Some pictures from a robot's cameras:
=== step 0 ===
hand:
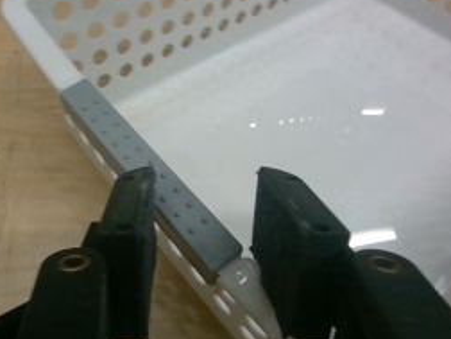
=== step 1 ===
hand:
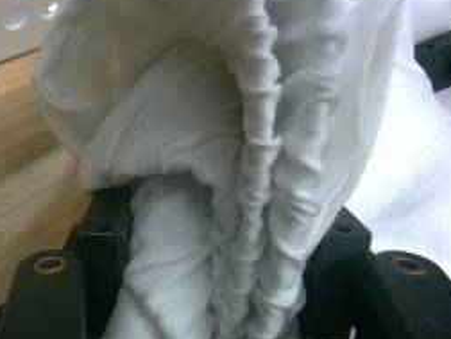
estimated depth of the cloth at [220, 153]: 0.08 metres
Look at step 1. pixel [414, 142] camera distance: 0.13 metres
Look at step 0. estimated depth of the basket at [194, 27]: 0.24 metres
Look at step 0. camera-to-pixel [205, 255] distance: 0.10 metres
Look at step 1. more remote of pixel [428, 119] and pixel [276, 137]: pixel [428, 119]
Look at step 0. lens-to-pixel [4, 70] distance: 0.24 metres
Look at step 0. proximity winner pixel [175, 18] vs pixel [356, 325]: pixel [356, 325]
